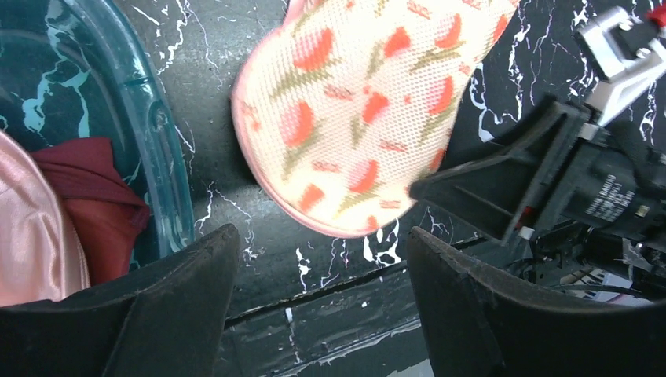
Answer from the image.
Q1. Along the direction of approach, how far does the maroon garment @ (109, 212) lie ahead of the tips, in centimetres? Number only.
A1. 4.4

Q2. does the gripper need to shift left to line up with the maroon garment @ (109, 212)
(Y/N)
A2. Y

